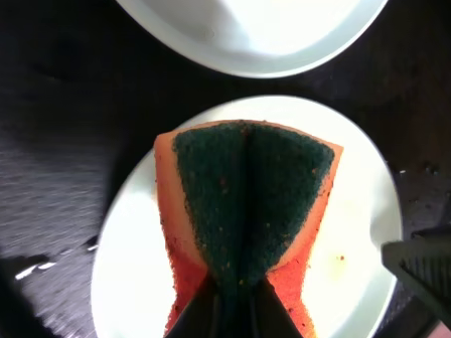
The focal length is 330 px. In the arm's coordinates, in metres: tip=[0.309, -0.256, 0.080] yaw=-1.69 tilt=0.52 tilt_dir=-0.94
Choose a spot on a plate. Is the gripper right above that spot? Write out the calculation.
Plate: at (348, 284)
Spot straight below the gripper: (169, 219)
Offset right in the picture ≈ 0.124 m
Offset up in the picture ≈ -0.057 m
Picture right, in the arm's axes = (cos(yaw), sin(yaw)) = (cos(-1.69), sin(-1.69)) = (-0.119, -0.993)
Picture up, in the arm's axes = (-sin(yaw), cos(yaw)) = (0.993, -0.119)
Move = offset right × picture right + offset up × picture up = 0.124 × (-0.119, -0.993) + (-0.057) × (0.993, -0.119) = (-0.071, -0.116) m
Goal = tip + move = (0.309, -0.256) + (-0.071, -0.116) = (0.238, -0.372) m
Length of the move = √((-0.071)² + (-0.116)²) = 0.136 m
Lined up (within 0.02 m)? 0.136 ≥ 0.02, so no
